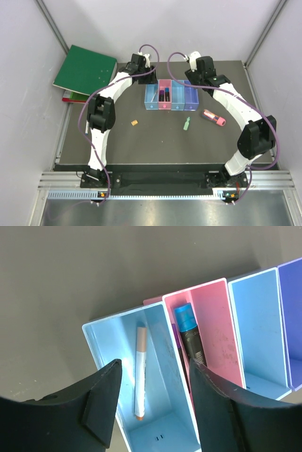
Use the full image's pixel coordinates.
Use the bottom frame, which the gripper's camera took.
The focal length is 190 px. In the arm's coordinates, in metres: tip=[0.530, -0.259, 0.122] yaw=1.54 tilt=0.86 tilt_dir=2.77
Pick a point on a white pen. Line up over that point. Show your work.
White pen: pixel (140, 349)
Going straight down, the gripper lands at: (129, 349)
Offset right in the image: about 0.013 m
Offset up in the image: about 0.000 m
Image right, in the arm's axes = (cos(yaw), sin(yaw)) = (cos(1.54), sin(1.54)) = (0.031, 1.000)
Image up, in the arm's axes = (-sin(yaw), cos(yaw)) = (-1.000, 0.031)
Move = offset right * image right + offset up * image up = 0.013 * (0.031, 1.000) + 0.000 * (-1.000, 0.031) = (0.000, 0.013) m
Goal = tip + move = (0.530, -0.259) + (0.000, 0.013) = (0.530, -0.246) m
Distance to move = sqrt(0.000^2 + 0.013^2) = 0.013 m
Lined up before the move (within 0.02 m)? 0.013 < 0.02, so yes
